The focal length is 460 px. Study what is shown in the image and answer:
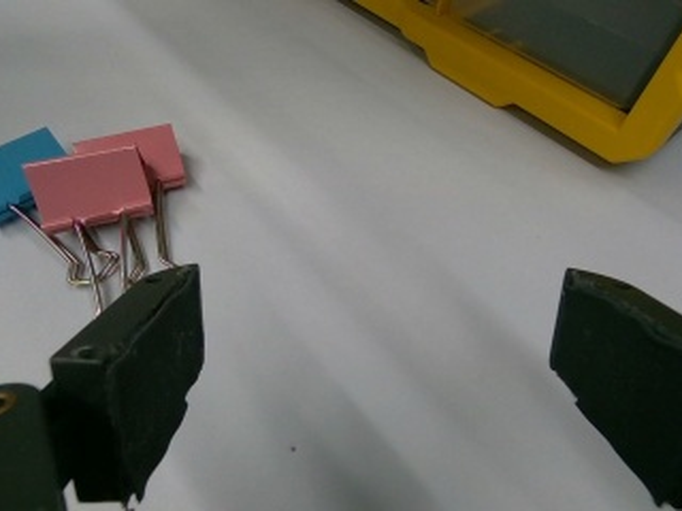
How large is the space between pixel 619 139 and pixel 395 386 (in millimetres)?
157

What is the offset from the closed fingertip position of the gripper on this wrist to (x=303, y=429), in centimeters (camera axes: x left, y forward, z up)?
(1.9, 3.5, -4.9)

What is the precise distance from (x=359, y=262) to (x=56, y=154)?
13.6 cm

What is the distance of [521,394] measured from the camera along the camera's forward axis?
0.514 feet

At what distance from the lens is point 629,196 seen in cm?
21.6

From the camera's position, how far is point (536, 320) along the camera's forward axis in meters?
0.174

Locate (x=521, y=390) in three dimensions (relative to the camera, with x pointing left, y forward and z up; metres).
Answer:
(-0.061, 0.158, -0.046)

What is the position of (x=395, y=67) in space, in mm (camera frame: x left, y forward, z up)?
(-32, 274, 112)

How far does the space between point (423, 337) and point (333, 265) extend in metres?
0.045

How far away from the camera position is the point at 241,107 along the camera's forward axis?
246 mm

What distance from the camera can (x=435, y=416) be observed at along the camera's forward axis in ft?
0.496

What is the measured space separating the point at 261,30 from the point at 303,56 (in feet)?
0.135

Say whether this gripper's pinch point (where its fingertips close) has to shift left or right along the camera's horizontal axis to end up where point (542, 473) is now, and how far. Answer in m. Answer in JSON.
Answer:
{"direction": "right", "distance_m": 0.055}

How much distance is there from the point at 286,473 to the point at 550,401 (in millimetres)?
90

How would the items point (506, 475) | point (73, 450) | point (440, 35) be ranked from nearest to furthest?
point (73, 450)
point (506, 475)
point (440, 35)

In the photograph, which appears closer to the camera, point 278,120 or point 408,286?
point 408,286

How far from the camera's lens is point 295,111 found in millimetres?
245

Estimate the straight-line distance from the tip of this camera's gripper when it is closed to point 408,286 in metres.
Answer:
0.072

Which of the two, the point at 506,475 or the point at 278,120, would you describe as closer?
the point at 506,475

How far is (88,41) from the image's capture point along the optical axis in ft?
0.920

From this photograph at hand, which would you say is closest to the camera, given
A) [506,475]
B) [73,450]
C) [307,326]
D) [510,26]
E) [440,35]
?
[73,450]

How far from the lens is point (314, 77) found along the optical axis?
0.868ft

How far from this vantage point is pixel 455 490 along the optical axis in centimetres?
13.8

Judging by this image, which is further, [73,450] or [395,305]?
[395,305]

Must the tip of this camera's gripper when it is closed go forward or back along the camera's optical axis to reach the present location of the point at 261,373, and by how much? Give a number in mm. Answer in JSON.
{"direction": "forward", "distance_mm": 45}

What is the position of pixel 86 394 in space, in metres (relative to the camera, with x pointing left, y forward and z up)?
(0.035, 0.063, -0.019)

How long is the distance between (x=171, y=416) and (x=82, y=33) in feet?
0.979
